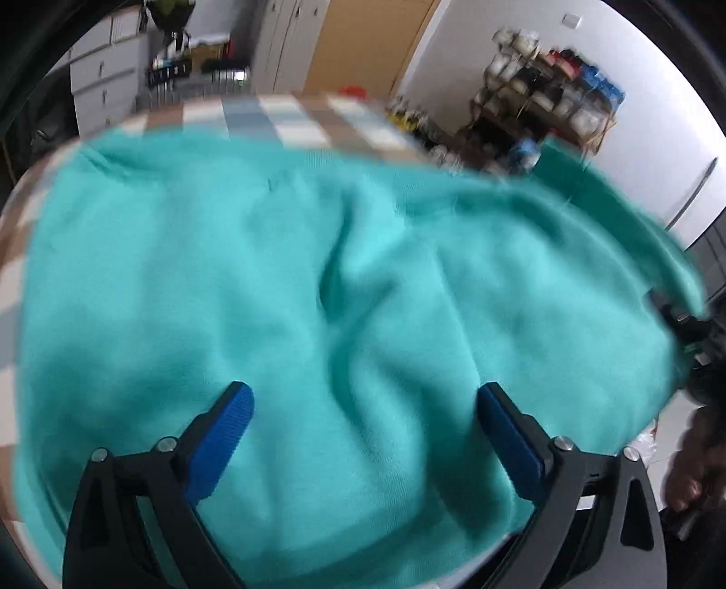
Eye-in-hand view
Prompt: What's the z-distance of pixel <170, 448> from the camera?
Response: Maybe 0.2 ft.

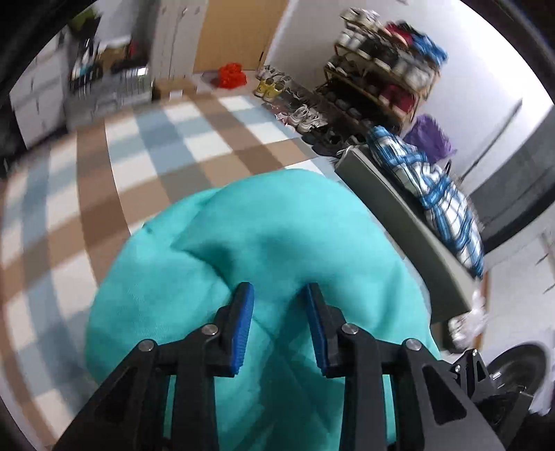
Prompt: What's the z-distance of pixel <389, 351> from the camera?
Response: Maybe 0.2 ft.

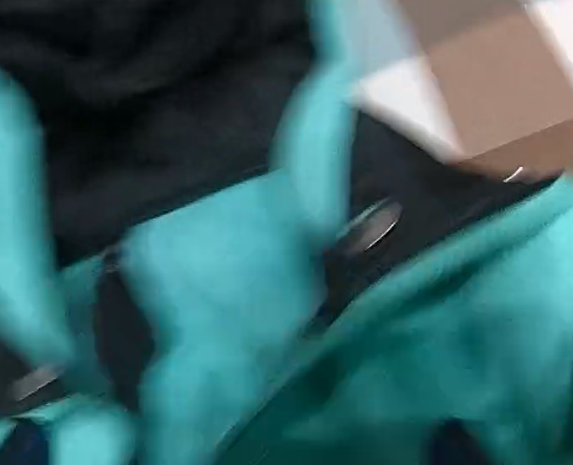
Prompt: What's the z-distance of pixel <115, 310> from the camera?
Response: Maybe 0.8 ft.

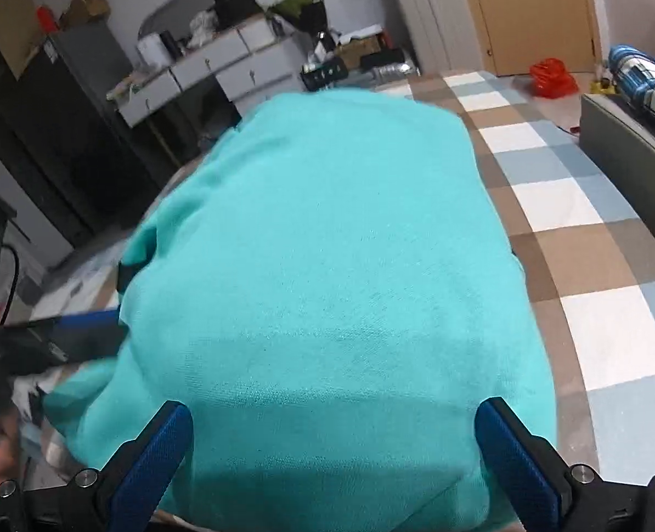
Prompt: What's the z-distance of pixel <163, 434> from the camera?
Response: Maybe 0.3 ft.

